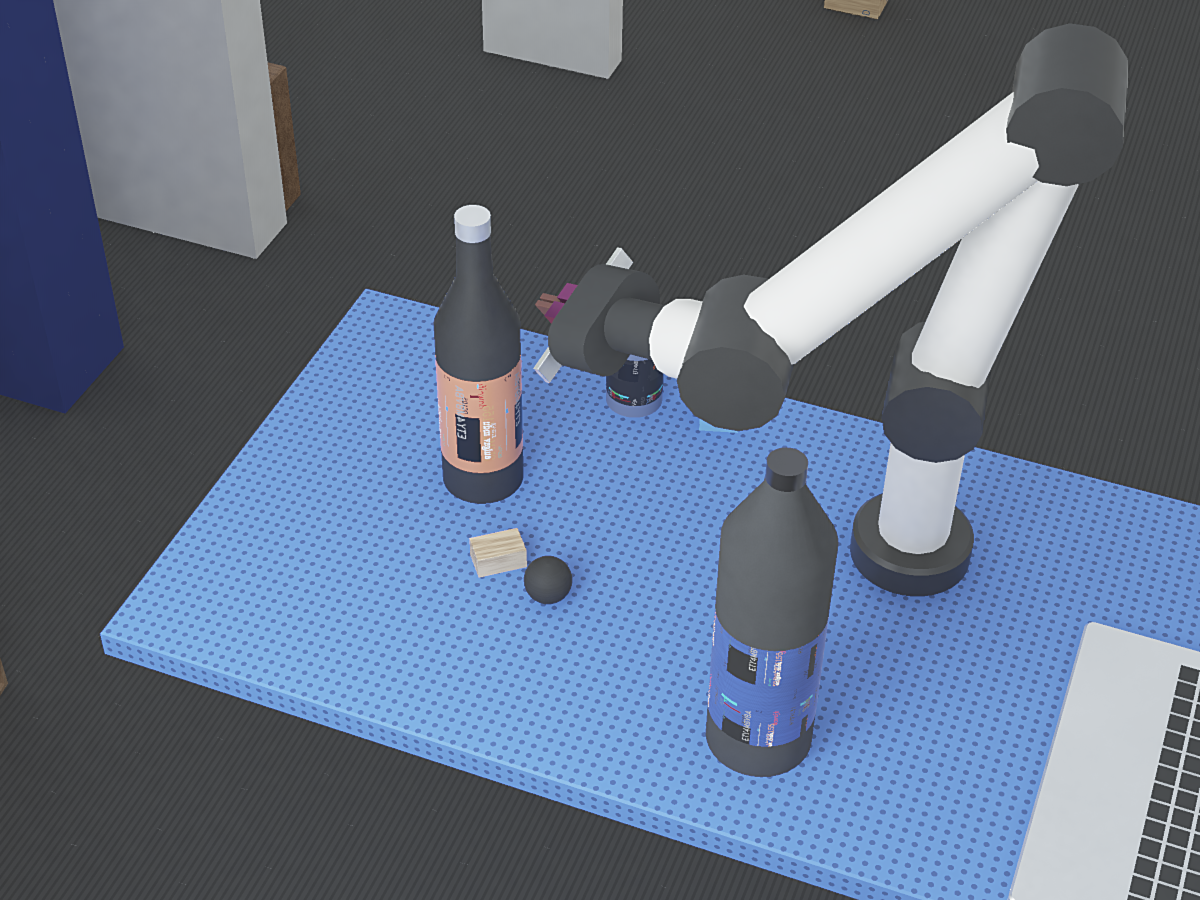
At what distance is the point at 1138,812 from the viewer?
1542mm

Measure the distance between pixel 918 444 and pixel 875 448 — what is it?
25.4 centimetres

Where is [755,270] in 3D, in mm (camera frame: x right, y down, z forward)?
(282, -325, 3531)

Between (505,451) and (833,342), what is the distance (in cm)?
169.9

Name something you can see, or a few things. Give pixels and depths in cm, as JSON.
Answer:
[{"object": "bottle", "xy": [770, 622], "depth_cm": 145.1}, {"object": "ball", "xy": [548, 579], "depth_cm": 168.4}]

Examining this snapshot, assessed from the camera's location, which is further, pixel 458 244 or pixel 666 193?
pixel 666 193

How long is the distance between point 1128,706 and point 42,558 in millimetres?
1884

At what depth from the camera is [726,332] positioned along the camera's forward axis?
1445 mm

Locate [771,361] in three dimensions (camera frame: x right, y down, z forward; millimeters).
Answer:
(127, -65, 1439)

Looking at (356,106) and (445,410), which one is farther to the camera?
(356,106)

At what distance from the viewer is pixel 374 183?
3.714m

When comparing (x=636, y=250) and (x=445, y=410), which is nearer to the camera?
(x=445, y=410)

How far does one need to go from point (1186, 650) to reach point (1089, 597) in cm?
9.9

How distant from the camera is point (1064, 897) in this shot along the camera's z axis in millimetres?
1484

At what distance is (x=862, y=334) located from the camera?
11.161 feet

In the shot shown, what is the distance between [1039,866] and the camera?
1.504m

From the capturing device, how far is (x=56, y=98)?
2963mm

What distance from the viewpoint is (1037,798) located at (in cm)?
155.2
